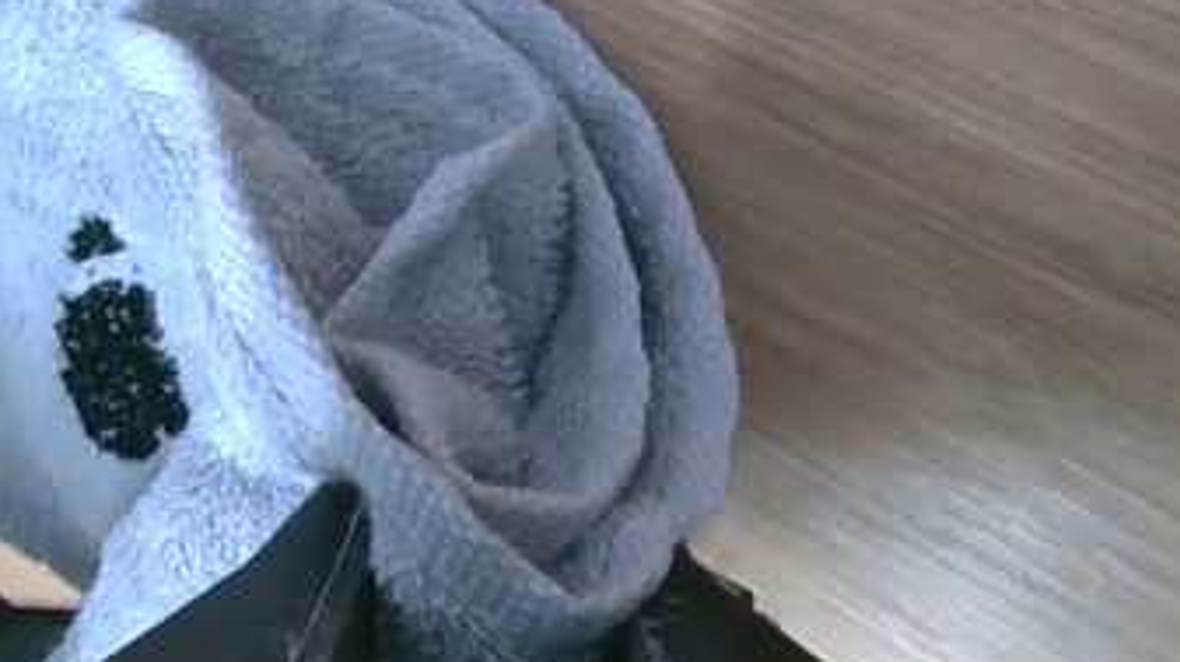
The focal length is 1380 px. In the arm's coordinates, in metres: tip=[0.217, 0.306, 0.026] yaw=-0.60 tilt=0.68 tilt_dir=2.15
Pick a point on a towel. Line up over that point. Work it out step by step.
Towel: at (208, 197)
Going straight down, the gripper lands at: (558, 413)
Offset right in the image ~ -0.024 m
Offset up in the image ~ 0.033 m
Image right, in the arm's axes = (cos(yaw), sin(yaw)) = (cos(-0.60), sin(-0.60)) = (0.825, -0.565)
Image up, in the arm's axes = (-sin(yaw), cos(yaw)) = (0.565, 0.825)
Move = offset right * image right + offset up * image up = -0.024 * (0.825, -0.565) + 0.033 * (0.565, 0.825) = (-0.001, 0.041) m
Target = tip + move = (0.217, 0.306) + (-0.001, 0.041) = (0.216, 0.347) m
Length of the move = sqrt((-0.001)**2 + 0.041**2) = 0.041 m
Lined up before moving (within 0.02 m)? 0.041 >= 0.02, so no
